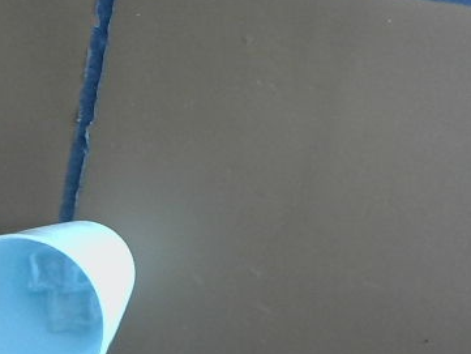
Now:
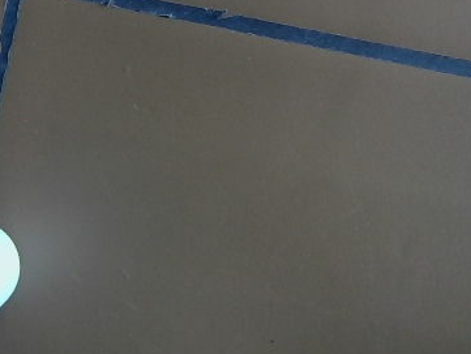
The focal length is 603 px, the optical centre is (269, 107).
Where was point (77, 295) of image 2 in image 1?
[202, 300]
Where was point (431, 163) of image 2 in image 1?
out of view
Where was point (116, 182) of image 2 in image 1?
[241, 170]
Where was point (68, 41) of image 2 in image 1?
[178, 10]
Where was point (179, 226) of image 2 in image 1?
[316, 217]
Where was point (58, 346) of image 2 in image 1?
out of view
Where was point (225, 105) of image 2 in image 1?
[363, 77]
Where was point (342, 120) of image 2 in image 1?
out of view
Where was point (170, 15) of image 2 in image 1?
out of view
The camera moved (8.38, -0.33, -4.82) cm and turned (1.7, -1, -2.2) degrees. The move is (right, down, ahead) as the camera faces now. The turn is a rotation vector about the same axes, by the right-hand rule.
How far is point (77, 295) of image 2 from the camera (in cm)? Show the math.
Same point in image 1: (202, 300)
Lens distortion: small
Without the rotation = (202, 300) rotated by (-1.7, 1, 2.2) degrees = (204, 317)
Parallax in x = 204 - 77 = 127 px
Pixels from centre = 204 - 269 = -65 px
Depth = (focal length × move right - pixels from centre × move ahead) / parallax = (603 × 8.38 - (-65) × (-4.82)) / 127 = (5053.14 - 313.3) / 127 = 4739.84 / 127 = 37.3 cm
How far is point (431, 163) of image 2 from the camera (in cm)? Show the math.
Same point in image 1: out of view, so can't triangulate
Estimated depth ≈ 36.1 cm
